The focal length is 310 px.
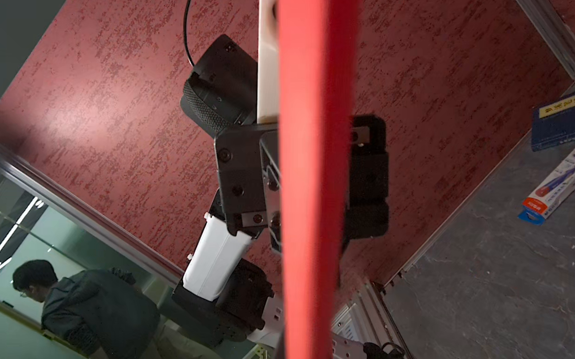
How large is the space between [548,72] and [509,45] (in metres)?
0.131

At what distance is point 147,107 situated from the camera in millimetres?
691

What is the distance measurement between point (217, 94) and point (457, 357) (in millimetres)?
601

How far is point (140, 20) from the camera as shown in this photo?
0.636m

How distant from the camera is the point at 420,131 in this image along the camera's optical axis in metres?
0.758

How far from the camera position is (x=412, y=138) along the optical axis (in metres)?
0.763

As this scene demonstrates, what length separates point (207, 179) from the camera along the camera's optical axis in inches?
29.67

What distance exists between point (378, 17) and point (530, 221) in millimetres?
497

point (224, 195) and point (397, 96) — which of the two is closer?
point (224, 195)

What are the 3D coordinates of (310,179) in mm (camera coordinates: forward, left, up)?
(46, -3, 0)

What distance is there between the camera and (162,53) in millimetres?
659

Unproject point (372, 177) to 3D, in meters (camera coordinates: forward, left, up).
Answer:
(0.184, -0.050, 0.002)

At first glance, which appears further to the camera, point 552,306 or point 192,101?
point 552,306

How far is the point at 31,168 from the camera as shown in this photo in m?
0.708

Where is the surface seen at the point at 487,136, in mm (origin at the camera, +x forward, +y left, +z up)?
(777, -512, 105)

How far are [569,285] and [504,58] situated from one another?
49.5 centimetres

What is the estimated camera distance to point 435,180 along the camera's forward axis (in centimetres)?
80.2

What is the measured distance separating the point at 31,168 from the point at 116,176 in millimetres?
170

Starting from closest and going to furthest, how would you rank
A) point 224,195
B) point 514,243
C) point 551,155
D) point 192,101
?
point 224,195 → point 192,101 → point 514,243 → point 551,155

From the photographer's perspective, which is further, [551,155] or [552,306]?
[551,155]

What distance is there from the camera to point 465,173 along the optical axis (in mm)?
803

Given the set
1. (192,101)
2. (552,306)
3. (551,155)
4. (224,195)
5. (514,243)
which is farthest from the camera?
(551,155)

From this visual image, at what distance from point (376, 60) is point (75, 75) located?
0.650 m
